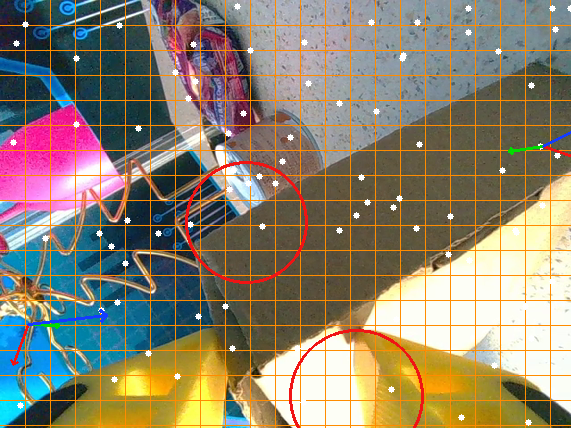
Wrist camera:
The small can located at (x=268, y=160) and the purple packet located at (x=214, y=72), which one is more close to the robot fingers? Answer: the small can
